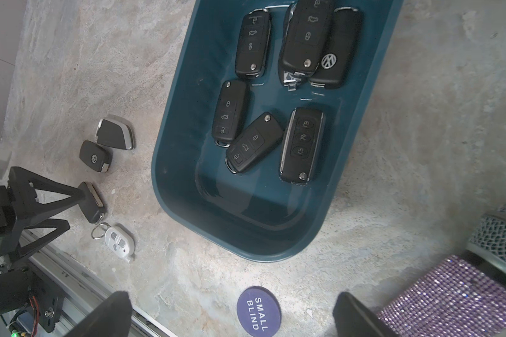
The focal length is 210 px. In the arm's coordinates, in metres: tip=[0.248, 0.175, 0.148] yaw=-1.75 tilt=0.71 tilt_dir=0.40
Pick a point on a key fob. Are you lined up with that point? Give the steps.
Key fob: pixel (261, 136)
Where the gripper would land, going straight down: (272, 260)
Error right in the picture ~ -0.022 m
Error up in the picture ~ 0.104 m
Picture right, in the arm's axes = (cos(yaw), sin(yaw)) = (cos(-1.75), sin(-1.75)) = (-0.178, -0.984)
Picture up, in the arm's axes = (-sin(yaw), cos(yaw)) = (0.984, -0.178)
Move = error right * picture right + error up * picture up = -0.022 * (-0.178, -0.984) + 0.104 * (0.984, -0.178) = (0.106, 0.003) m
New position = tip + move = (0.248, 0.175) + (0.106, 0.003) = (0.354, 0.178) m
Distance to move = sqrt(0.106**2 + 0.003**2) = 0.106 m
Lined up (within 0.02 m)? 0.106 >= 0.02, so no
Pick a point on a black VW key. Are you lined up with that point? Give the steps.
Black VW key: pixel (347, 20)
Where the gripper would land, going straight down: (272, 260)
Error right in the picture ~ 0.061 m
Error up in the picture ~ 0.194 m
Picture right, in the arm's axes = (cos(yaw), sin(yaw)) = (cos(-1.75), sin(-1.75)) = (-0.178, -0.984)
Picture up, in the arm's axes = (-sin(yaw), cos(yaw)) = (0.984, -0.178)
Move = error right * picture right + error up * picture up = 0.061 * (-0.178, -0.984) + 0.194 * (0.984, -0.178) = (0.180, -0.095) m
New position = tip + move = (0.248, 0.175) + (0.180, -0.095) = (0.428, 0.080) m
Distance to move = sqrt(0.180**2 + (-0.095)**2) = 0.204 m
Lined up (within 0.02 m)? 0.204 >= 0.02, so no
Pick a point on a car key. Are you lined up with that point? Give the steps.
Car key: pixel (231, 107)
Where the gripper would land, going straight down: (272, 260)
Error right in the picture ~ -0.054 m
Error up in the picture ~ 0.138 m
Picture right, in the arm's axes = (cos(yaw), sin(yaw)) = (cos(-1.75), sin(-1.75)) = (-0.178, -0.984)
Picture up, in the arm's axes = (-sin(yaw), cos(yaw)) = (0.984, -0.178)
Move = error right * picture right + error up * picture up = -0.054 * (-0.178, -0.984) + 0.138 * (0.984, -0.178) = (0.145, 0.029) m
New position = tip + move = (0.248, 0.175) + (0.145, 0.029) = (0.393, 0.204) m
Distance to move = sqrt(0.145**2 + 0.029**2) = 0.148 m
Lined up (within 0.02 m)? 0.148 >= 0.02, so no
